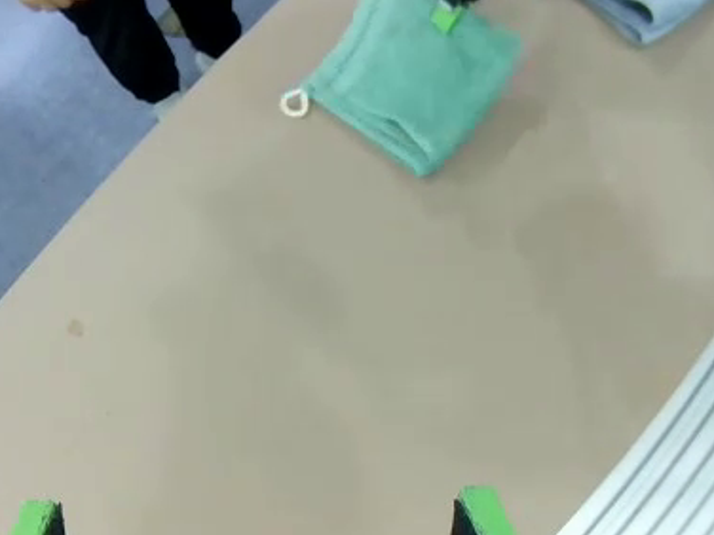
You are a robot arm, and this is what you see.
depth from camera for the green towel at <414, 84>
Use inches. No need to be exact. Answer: 27 inches.
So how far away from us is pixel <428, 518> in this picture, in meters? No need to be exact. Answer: 0.60 meters.
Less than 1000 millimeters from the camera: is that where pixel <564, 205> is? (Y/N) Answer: Y.
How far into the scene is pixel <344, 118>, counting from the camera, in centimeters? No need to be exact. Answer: 71 centimeters.
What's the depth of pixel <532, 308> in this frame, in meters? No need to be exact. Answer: 0.64 meters.
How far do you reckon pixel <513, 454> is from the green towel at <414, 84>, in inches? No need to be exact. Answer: 15 inches.
